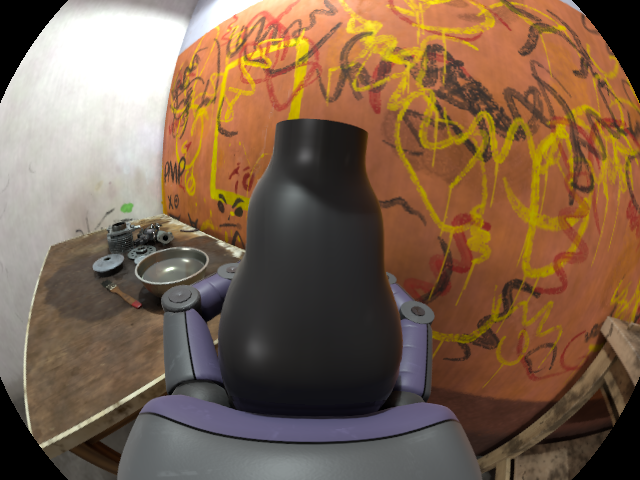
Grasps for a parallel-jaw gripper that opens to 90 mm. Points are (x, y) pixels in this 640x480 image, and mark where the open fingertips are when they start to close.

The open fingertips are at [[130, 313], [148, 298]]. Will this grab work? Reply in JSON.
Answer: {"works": false, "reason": "slips"}

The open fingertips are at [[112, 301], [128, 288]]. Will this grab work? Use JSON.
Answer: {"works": true}

